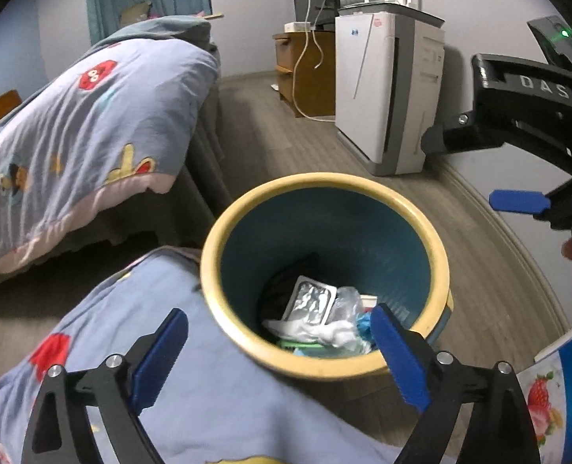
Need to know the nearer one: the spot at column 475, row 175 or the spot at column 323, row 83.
the spot at column 475, row 175
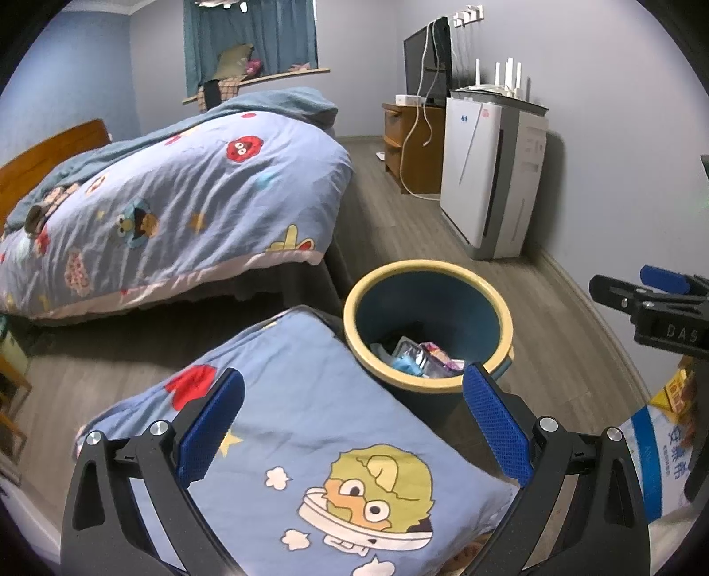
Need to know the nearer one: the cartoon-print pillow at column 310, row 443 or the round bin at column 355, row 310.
the cartoon-print pillow
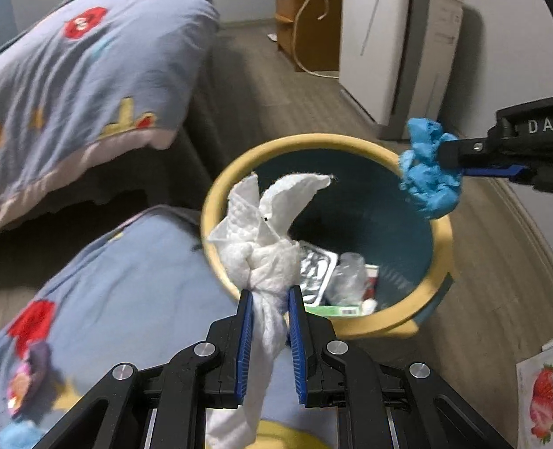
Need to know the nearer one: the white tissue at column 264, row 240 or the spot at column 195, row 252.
the white tissue at column 264, row 240
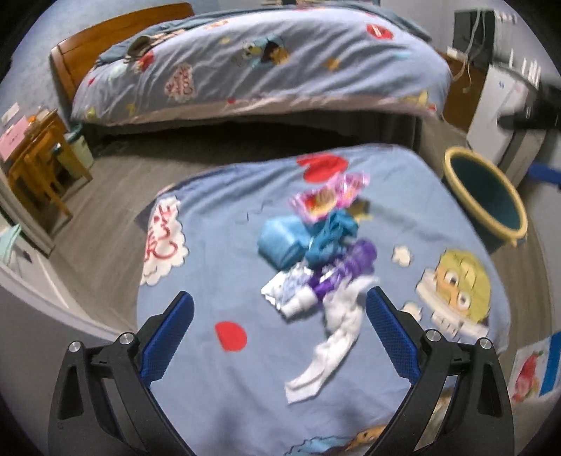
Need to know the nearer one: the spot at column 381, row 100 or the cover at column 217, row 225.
the cover at column 217, row 225
